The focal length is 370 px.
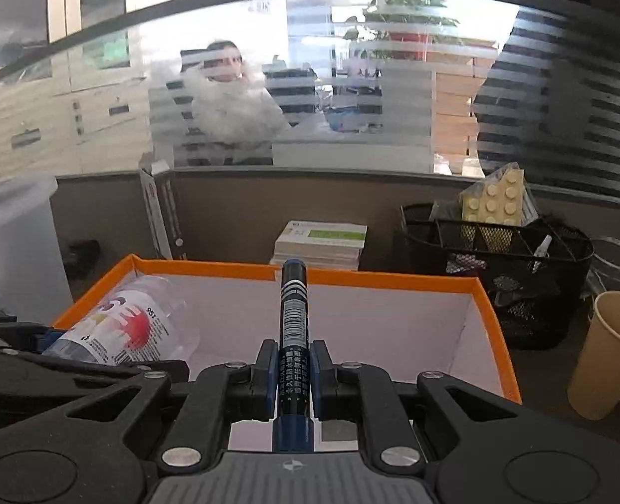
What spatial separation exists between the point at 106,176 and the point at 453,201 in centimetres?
45.8

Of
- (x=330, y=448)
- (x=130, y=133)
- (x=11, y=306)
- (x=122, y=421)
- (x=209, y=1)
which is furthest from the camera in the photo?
(x=130, y=133)

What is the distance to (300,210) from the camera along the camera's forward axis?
0.433m

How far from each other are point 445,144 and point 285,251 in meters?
0.209

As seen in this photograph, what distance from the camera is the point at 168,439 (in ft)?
0.192

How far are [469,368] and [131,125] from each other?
1.561ft

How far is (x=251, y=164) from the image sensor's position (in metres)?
0.431

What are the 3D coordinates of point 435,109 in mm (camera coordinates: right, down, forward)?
(132, -150, 356)

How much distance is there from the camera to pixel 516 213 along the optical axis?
1.168ft

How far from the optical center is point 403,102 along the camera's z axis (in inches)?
14.22

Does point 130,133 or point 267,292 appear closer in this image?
point 267,292

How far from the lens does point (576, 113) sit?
1.023 feet

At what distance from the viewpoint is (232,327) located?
0.309 metres

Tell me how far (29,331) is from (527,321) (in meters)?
0.399

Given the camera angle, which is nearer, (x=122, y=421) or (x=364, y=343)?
(x=122, y=421)

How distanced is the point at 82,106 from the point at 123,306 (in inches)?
16.60

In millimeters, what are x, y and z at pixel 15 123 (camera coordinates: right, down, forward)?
(-517, -233, 478)

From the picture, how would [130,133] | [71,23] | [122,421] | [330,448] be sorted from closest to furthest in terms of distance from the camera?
[122,421]
[330,448]
[130,133]
[71,23]

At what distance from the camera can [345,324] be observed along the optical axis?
0.935ft

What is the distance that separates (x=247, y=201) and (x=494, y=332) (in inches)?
12.69

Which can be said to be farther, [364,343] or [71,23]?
[71,23]

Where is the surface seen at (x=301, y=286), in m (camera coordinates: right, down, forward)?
(-0.004, 0.016, 0.175)

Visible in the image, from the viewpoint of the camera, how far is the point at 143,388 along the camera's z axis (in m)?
0.076
